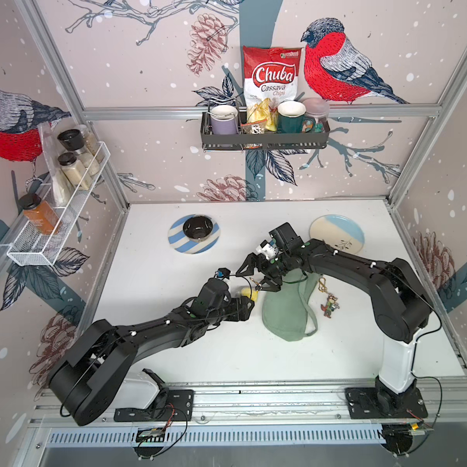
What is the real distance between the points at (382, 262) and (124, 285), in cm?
81.8
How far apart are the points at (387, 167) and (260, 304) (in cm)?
79.2
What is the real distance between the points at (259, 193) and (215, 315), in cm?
65.8
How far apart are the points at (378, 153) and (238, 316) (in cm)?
86.1
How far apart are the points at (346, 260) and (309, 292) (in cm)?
36.8
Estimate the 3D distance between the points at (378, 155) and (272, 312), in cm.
76.9
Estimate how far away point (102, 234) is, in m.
1.14
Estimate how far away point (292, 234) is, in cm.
76.7
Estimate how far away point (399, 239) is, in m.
1.11
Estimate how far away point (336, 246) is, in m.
1.07
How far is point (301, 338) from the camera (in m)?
0.86
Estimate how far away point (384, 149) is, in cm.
112.5
